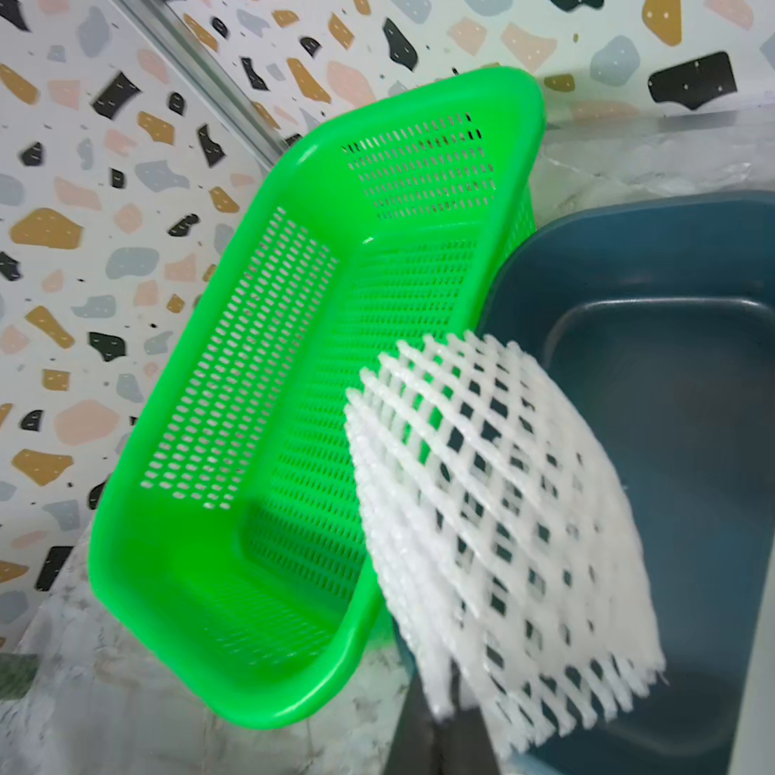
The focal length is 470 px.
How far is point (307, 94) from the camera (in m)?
0.538
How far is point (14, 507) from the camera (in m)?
0.548
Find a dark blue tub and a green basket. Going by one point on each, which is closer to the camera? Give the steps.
Dark blue tub: at (657, 302), depth ≈ 28.0 cm
Green basket: at (387, 220), depth ≈ 43.3 cm
Depths: 28.0 < 43.3
Closer: dark blue tub
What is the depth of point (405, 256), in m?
0.419
